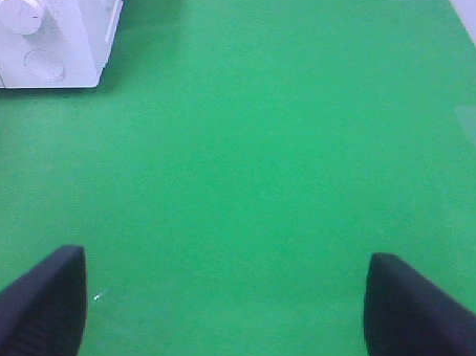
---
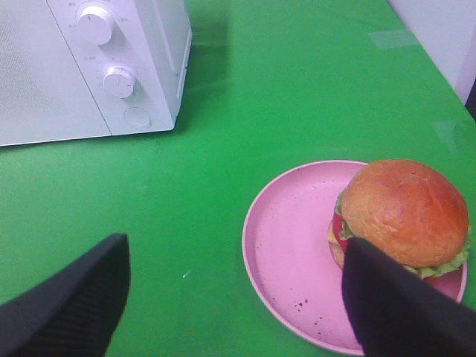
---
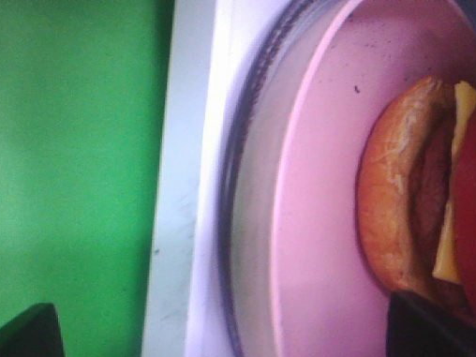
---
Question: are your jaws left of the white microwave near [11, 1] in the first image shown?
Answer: no

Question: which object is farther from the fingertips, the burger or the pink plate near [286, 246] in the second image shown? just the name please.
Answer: pink plate

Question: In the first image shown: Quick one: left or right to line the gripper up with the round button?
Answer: left

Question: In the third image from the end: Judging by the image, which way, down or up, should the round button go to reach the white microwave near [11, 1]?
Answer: up

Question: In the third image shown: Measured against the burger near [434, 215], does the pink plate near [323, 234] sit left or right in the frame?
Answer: left

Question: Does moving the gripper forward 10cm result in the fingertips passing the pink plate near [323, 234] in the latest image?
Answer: yes

